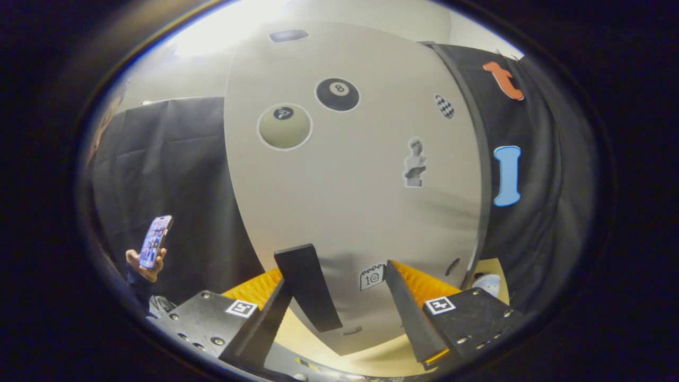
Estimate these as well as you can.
Operator: How much distance separates the camera from pixel <241, 300>?
Robot: 72 millimeters
Operator: How much distance separates the camera from pixel <258, 284>?
Robot: 96 millimeters
Operator: How much distance separates the camera from pixel <233, 295>?
Robot: 76 millimeters
